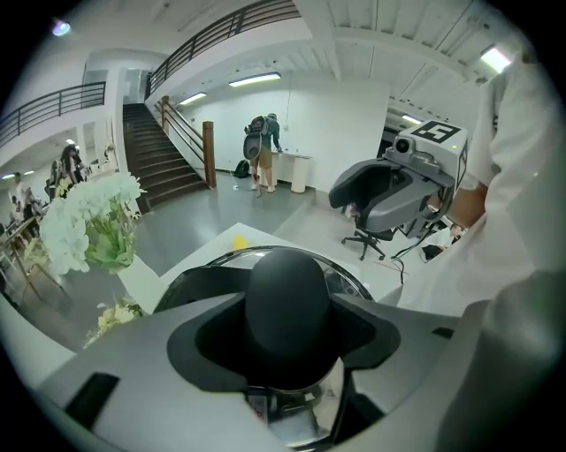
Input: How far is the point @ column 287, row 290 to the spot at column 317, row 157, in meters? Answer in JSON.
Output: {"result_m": 3.05}
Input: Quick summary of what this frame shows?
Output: A fisheye view from a gripper in a bright white room with a staircase, an office chair, white flowers and a few people, one of them wearing a backpack.
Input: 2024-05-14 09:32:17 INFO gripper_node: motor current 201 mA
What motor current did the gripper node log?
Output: 201 mA
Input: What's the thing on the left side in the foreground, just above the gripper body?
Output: A bunch of white flowers
